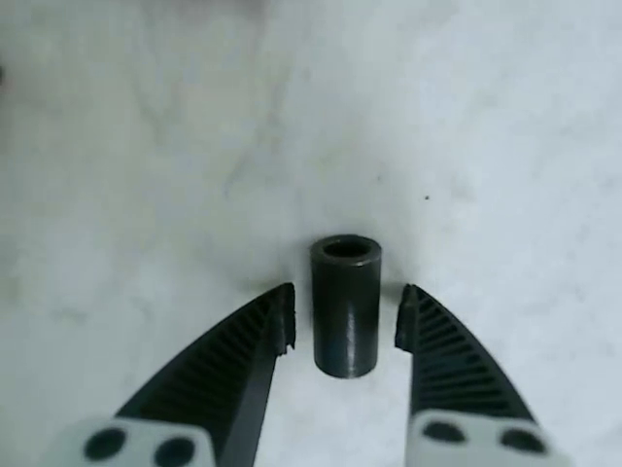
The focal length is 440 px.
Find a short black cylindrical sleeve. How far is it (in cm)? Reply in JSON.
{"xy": [346, 283], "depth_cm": 10.8}
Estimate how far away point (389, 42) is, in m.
0.10
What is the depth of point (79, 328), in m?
0.13
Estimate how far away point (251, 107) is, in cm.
10.8
